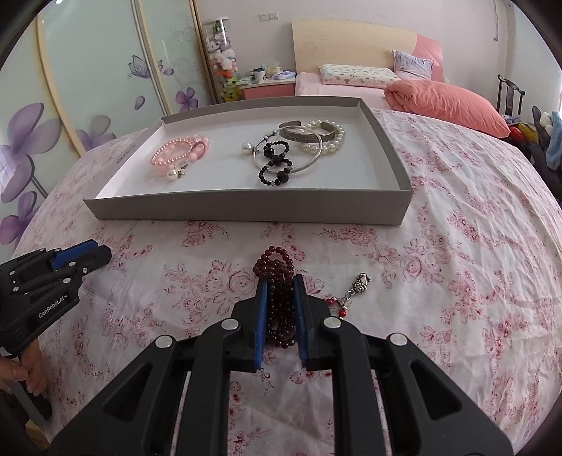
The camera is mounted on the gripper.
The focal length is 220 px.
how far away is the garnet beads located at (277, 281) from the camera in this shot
It's 12.2 centimetres away.

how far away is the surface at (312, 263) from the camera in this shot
It's 13.7 centimetres away.

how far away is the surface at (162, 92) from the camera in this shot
It's 114.3 centimetres away.

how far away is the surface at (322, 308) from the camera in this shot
It's 8.6 centimetres away.

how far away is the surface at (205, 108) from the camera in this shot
It's 28.8 centimetres away.

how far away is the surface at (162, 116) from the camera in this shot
It's 123.7 centimetres away.

